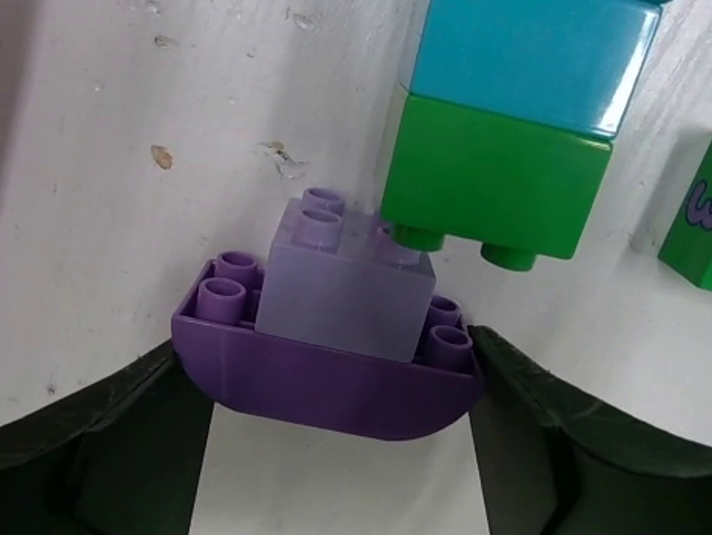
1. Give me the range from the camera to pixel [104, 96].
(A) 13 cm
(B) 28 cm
A
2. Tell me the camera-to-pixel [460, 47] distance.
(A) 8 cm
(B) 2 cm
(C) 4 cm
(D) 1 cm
A
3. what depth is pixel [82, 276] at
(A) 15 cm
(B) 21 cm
A
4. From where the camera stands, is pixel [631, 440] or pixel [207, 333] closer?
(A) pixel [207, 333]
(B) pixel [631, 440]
B
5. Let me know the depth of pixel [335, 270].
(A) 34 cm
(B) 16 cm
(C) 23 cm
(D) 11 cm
D
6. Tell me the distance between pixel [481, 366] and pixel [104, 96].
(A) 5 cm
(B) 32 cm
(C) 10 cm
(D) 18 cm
C
